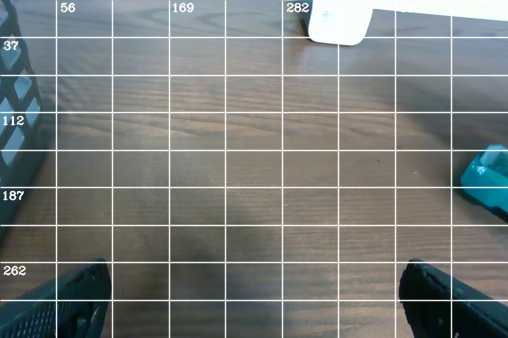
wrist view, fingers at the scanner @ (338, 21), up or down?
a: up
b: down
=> a
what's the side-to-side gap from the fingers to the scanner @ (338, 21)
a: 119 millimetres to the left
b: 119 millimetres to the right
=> b
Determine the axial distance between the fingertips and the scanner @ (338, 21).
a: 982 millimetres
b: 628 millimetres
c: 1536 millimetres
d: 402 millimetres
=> d
